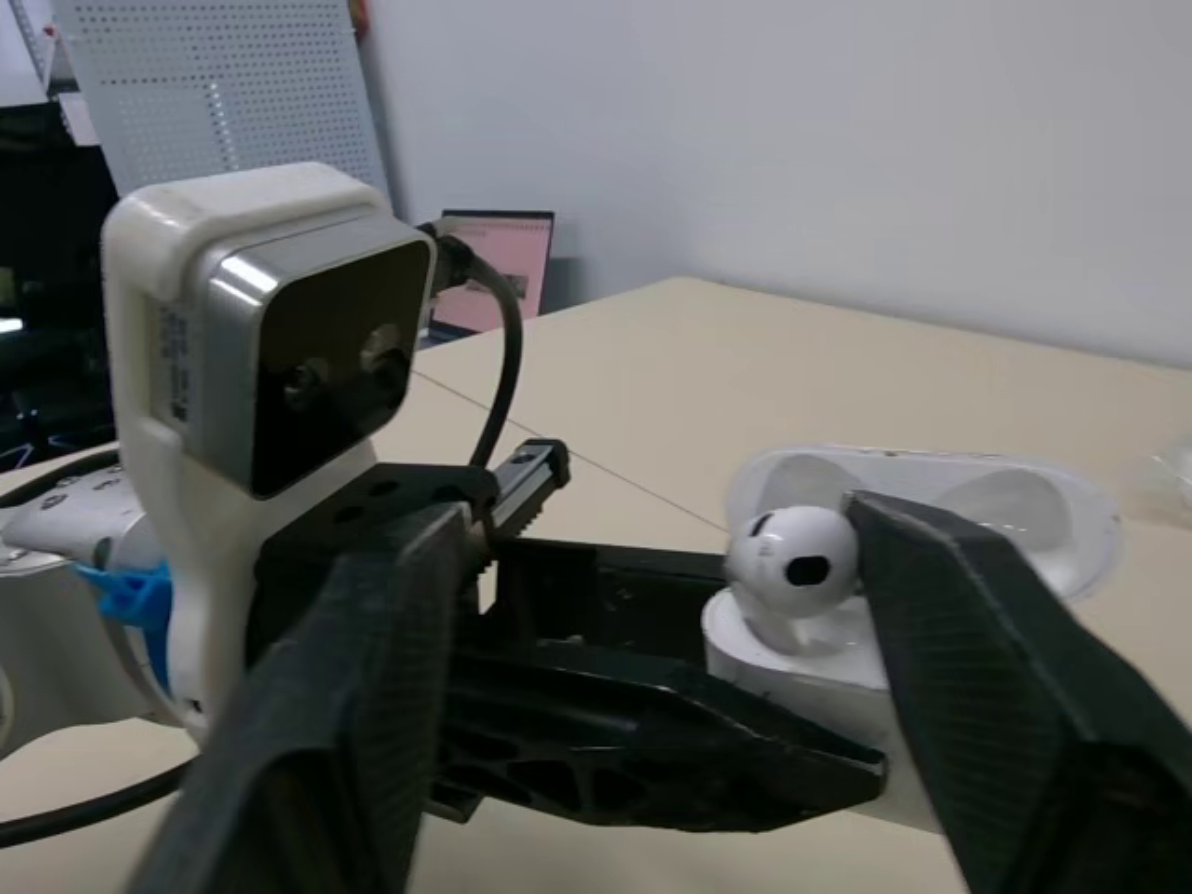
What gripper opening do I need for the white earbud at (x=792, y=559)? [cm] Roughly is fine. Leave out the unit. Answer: 2
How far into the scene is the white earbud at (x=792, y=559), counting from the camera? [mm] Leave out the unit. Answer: 97
